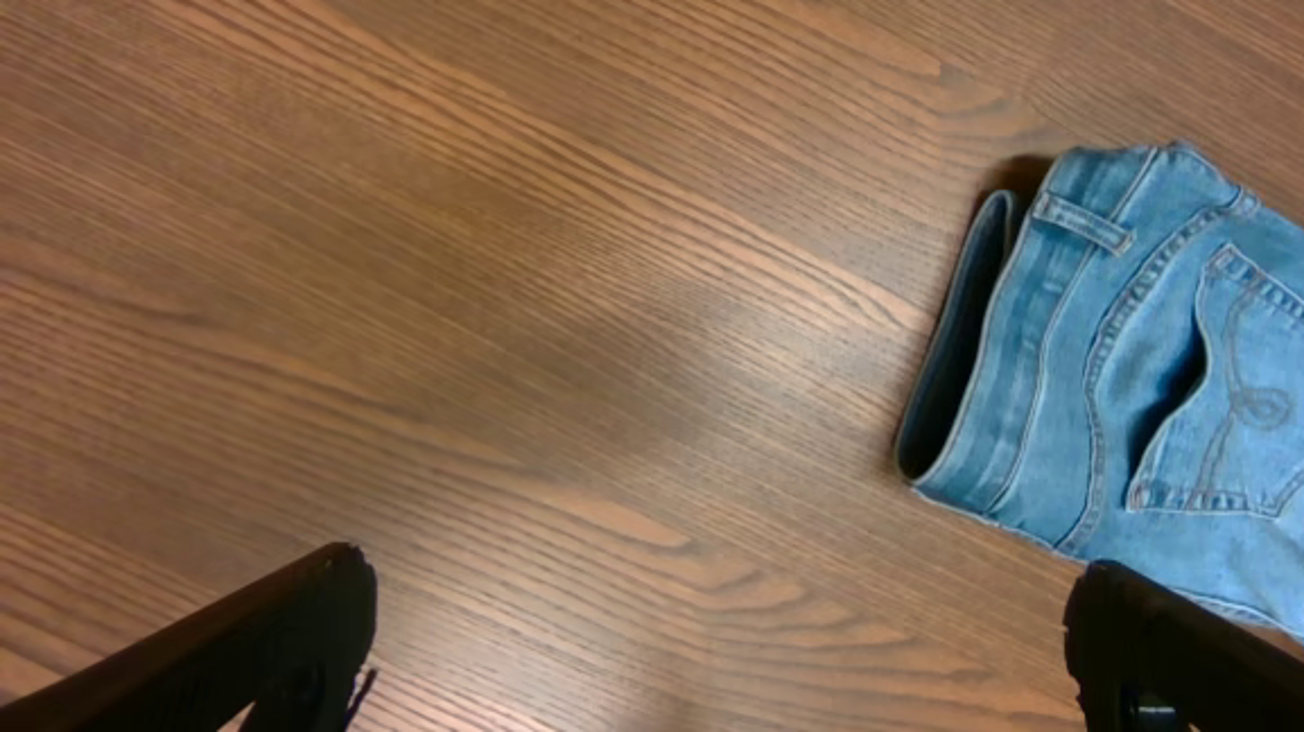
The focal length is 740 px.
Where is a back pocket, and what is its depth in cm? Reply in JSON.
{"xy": [1257, 430], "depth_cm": 39.3}
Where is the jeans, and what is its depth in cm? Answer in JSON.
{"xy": [1178, 414], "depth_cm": 38.2}
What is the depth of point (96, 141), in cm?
35.0
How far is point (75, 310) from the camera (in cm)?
35.2
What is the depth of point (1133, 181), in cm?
36.6
